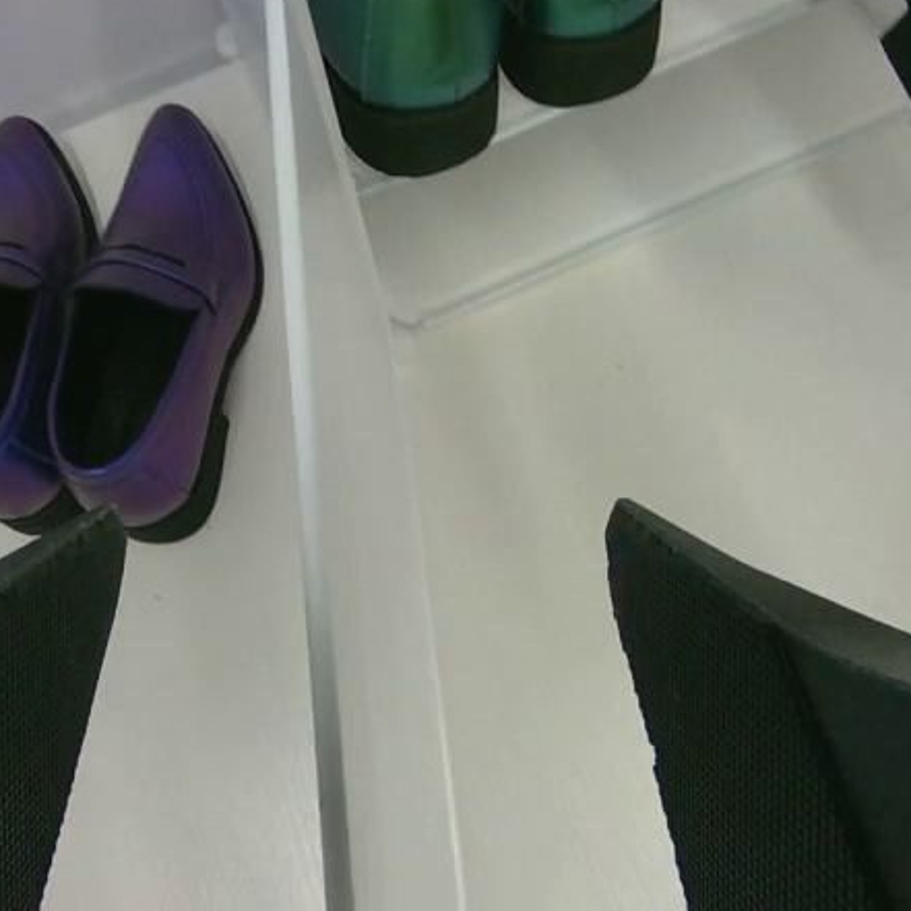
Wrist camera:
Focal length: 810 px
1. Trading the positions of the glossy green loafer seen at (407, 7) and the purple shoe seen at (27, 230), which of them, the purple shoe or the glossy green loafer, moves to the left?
The glossy green loafer
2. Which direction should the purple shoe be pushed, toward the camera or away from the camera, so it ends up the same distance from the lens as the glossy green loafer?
Toward the camera
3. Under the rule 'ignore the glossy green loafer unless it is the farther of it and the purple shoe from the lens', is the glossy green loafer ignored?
Yes
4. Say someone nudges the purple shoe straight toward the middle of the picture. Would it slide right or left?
Right
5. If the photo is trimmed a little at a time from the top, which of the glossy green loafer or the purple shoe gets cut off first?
The glossy green loafer
